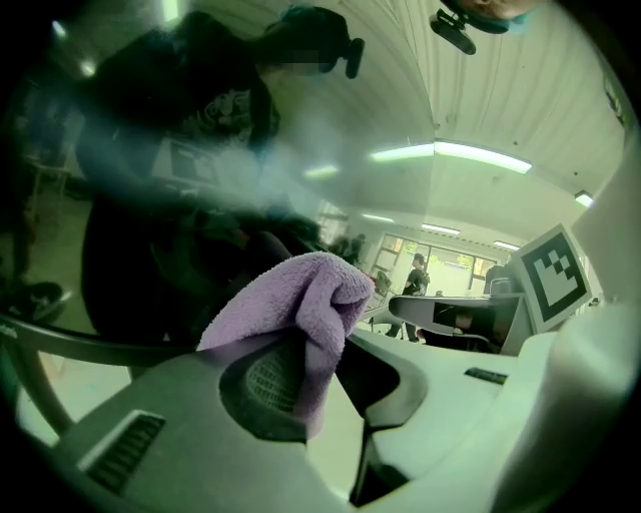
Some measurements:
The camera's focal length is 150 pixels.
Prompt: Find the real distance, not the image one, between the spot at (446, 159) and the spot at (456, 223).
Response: 6.5 feet

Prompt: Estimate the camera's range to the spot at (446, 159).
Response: 5.8 feet

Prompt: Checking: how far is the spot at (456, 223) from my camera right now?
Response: 9.7 feet

